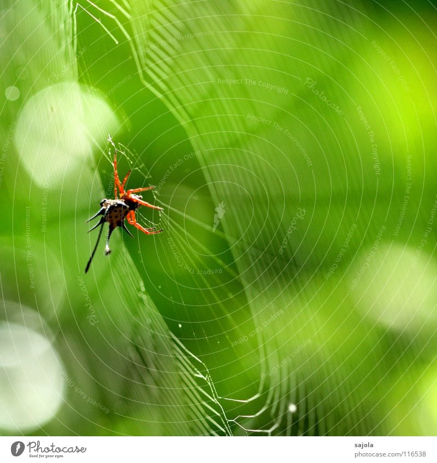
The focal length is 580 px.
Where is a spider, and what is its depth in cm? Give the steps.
Pixel: (120, 210)
Opposite edges: (85, 272), (130, 171)
Apparent span = sqrt((130 - 85)**2 + (272 - 171)**2) = 111 px
True span ~ 1.9 cm
Depth = focal length * true span / apparent span = 580 * 1.9 / 111 = 9.9 cm
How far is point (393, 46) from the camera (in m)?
0.100
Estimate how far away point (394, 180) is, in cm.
10.2
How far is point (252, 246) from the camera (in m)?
0.103
